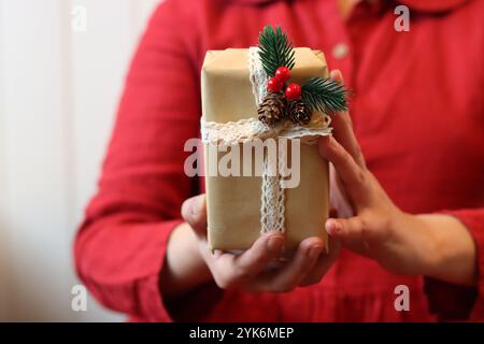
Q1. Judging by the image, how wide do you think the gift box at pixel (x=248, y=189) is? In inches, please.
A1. Around 3.9 in

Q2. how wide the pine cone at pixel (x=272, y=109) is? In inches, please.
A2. Around 0.8 in

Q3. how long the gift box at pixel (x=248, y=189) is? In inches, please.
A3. Around 6.2 in

